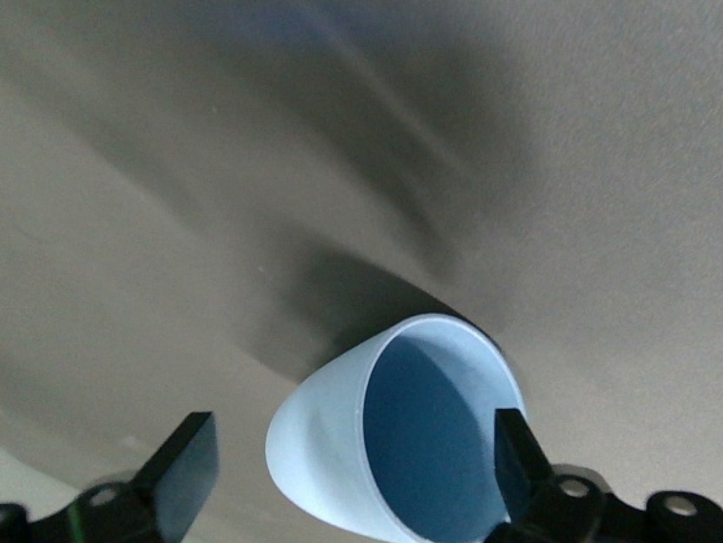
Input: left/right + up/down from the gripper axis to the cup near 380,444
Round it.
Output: right: 0.01 m, then down: 0.03 m
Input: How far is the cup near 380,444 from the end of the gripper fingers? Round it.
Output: ~0.07 m
